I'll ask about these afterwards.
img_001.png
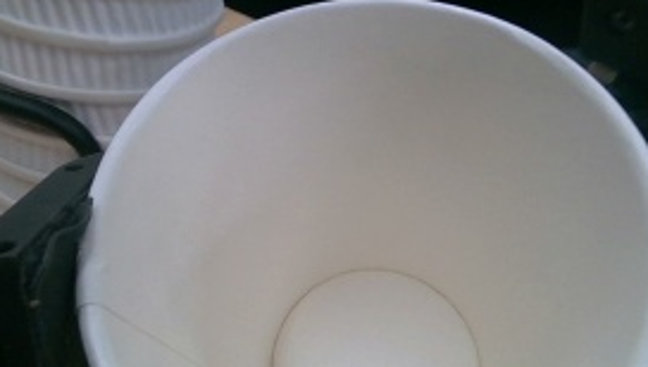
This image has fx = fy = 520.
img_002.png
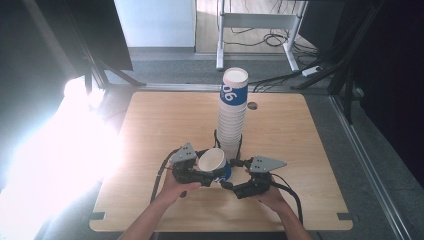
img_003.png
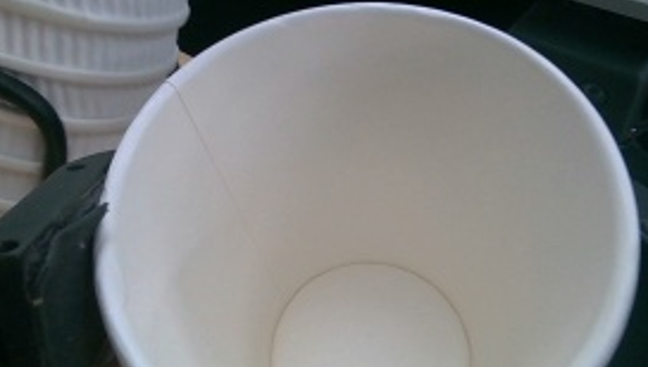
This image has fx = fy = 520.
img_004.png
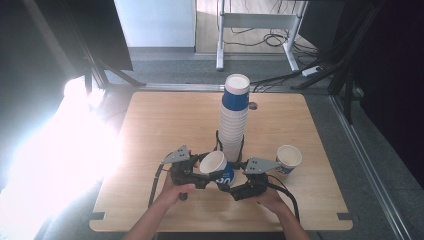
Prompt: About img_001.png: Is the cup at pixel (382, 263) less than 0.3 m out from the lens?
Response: Yes.

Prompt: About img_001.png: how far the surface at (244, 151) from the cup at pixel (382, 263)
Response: About 0.05 m, straight-line.

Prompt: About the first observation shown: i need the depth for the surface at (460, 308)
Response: About 0.12 m.

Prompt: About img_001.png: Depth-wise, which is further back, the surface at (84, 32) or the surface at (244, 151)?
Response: The surface at (84, 32) is further.

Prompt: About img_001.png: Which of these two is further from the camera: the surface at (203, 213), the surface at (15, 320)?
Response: The surface at (203, 213), it's more distant.

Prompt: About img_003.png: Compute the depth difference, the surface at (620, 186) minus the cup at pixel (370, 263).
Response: Just about -0.06 m.

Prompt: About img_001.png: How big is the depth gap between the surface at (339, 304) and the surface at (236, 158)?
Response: Looks like 0.03 m.

